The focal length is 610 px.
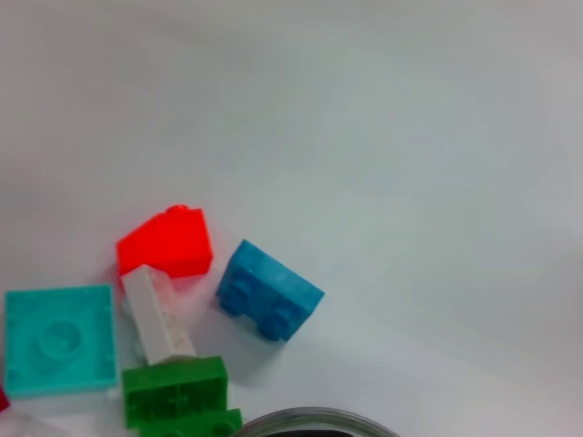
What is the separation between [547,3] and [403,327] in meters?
0.221

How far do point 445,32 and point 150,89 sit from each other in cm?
15.4

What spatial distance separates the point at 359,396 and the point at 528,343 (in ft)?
0.245

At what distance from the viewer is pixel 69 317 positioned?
188 millimetres

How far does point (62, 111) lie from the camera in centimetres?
23.3

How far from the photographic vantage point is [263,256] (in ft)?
0.631

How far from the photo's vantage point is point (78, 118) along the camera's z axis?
23.3cm

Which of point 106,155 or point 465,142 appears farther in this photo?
point 465,142

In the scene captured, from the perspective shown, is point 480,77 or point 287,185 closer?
point 287,185

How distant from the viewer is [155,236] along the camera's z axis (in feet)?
0.667

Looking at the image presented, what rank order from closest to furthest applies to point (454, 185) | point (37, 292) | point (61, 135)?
point (37, 292) → point (61, 135) → point (454, 185)

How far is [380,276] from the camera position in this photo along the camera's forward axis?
236mm

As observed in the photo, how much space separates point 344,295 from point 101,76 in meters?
0.130

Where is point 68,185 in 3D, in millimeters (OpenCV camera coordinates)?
(-80, -12, 219)

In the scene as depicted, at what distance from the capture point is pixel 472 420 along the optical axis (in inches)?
8.61

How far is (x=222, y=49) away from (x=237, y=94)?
0.024m

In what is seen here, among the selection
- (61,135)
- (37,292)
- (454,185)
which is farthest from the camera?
(454,185)

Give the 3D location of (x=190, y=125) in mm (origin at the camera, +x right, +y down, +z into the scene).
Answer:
(-41, -37, 245)

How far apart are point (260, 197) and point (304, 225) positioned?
0.067 feet

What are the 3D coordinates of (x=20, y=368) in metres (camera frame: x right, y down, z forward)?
(-0.080, 0.044, 0.179)

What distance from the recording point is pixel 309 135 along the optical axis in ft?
0.849

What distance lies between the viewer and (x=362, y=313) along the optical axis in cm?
22.7

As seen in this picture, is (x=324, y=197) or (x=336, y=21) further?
(x=336, y=21)
